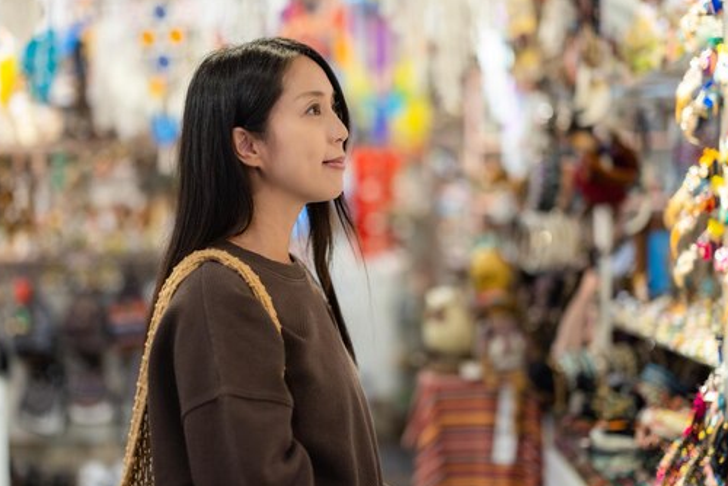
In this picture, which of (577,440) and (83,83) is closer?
(577,440)

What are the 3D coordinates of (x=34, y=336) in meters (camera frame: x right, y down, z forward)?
(-1.73, 0.49, 6.41)

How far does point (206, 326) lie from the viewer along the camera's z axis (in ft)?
5.62

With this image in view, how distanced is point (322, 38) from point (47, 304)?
2.84m

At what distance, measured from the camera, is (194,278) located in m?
1.77

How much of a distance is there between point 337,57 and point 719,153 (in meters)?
6.04

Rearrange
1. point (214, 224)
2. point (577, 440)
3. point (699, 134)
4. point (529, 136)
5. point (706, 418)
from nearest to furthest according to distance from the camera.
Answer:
point (214, 224) < point (706, 418) < point (699, 134) < point (577, 440) < point (529, 136)

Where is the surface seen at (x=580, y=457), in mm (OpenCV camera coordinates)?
(681, 677, 3845)

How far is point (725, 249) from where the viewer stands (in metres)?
2.49

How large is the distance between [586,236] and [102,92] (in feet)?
8.62

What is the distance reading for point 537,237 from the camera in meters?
5.23

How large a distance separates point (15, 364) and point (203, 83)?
5.02m

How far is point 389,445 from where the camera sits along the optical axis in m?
7.97

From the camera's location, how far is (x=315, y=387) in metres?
1.82

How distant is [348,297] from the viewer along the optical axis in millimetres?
7350

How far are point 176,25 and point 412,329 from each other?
320cm

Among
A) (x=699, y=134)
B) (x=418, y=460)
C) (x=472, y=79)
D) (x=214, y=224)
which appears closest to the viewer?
(x=214, y=224)

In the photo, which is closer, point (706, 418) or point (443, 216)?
point (706, 418)

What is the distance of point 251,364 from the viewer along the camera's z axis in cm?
169

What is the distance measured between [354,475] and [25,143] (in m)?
4.94

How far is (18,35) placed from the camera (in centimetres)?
369

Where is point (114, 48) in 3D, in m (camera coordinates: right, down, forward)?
(-1.21, -0.94, 5.91)
